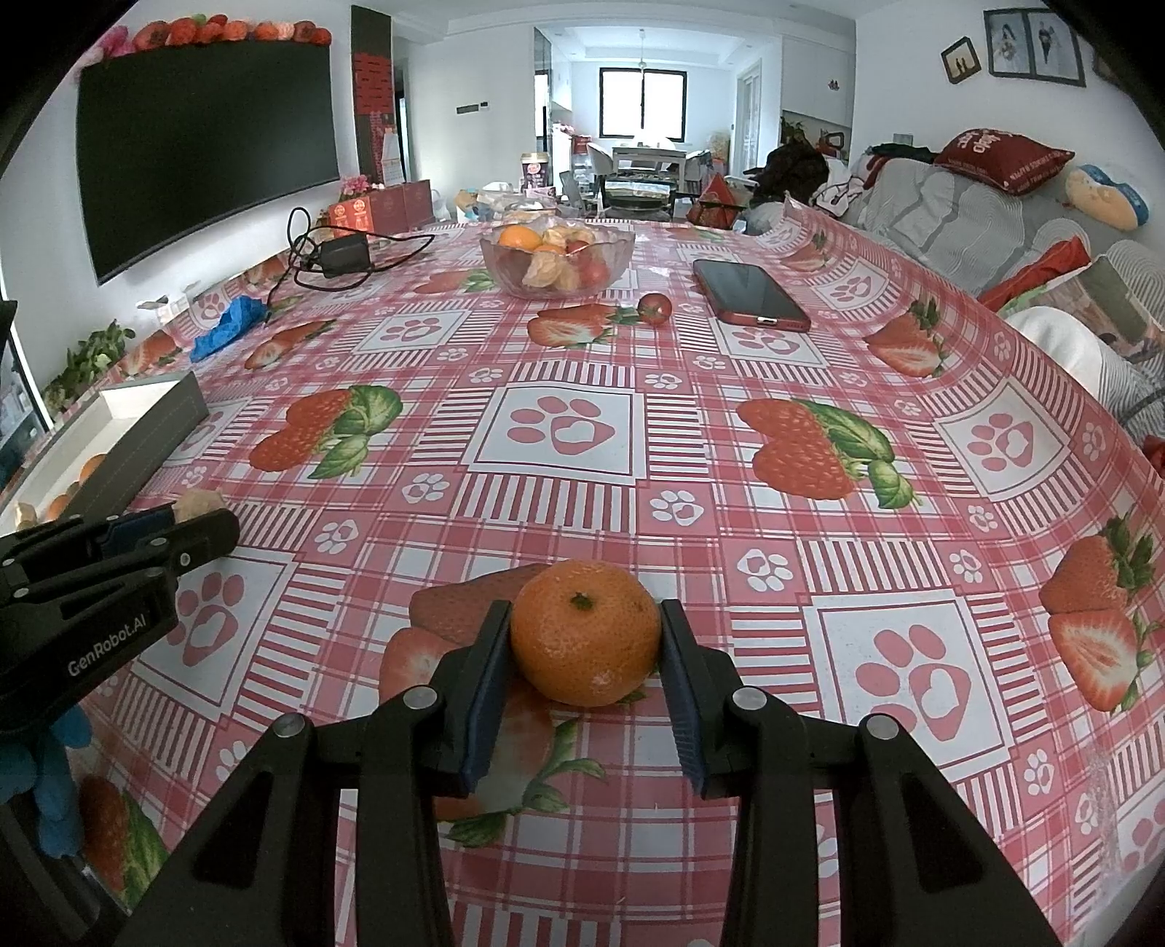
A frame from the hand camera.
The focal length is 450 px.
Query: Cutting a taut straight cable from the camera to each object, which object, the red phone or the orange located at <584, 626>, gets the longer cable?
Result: The red phone.
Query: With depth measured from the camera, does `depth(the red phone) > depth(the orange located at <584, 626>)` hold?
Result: Yes.
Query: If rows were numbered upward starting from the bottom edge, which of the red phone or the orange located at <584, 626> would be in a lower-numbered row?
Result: The orange.
